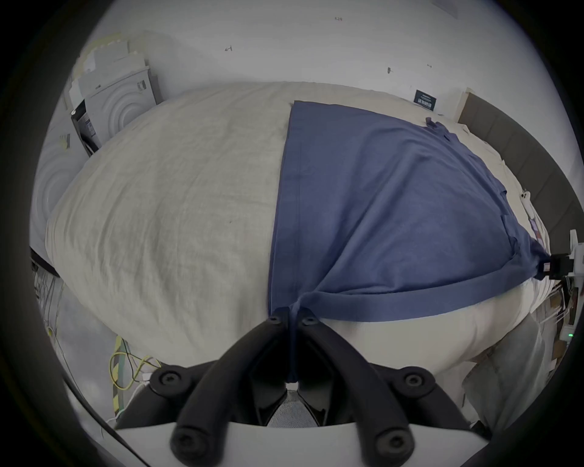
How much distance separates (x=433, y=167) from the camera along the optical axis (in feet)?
0.760

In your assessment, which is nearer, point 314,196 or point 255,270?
point 255,270

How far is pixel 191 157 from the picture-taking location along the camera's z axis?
0.738ft

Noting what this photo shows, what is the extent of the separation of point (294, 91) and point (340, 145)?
44.6cm

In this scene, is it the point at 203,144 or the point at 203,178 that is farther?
the point at 203,144

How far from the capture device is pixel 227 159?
217 mm

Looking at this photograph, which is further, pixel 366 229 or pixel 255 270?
pixel 366 229

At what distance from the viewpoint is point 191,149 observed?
0.241m

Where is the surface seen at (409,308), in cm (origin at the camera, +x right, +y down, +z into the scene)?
(10.7, 6.8, 12.5)

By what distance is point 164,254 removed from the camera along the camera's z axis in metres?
0.137

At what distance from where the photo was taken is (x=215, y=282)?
0.128 meters

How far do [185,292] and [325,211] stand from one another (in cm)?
15.0

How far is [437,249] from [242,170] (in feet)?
0.828

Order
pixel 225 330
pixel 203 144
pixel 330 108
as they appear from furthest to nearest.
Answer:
pixel 330 108 > pixel 203 144 > pixel 225 330

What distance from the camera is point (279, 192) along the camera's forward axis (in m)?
0.181

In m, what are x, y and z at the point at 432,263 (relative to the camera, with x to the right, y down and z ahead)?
(0.148, 0.031, 0.142)

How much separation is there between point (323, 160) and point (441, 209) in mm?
182

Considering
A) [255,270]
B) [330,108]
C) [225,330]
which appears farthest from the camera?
[330,108]

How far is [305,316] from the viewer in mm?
92

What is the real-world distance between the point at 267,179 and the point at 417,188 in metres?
0.206

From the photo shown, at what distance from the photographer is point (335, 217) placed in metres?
0.164

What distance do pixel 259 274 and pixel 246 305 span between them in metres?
0.026

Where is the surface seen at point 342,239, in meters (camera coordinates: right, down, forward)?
(0.045, 0.005, 0.154)
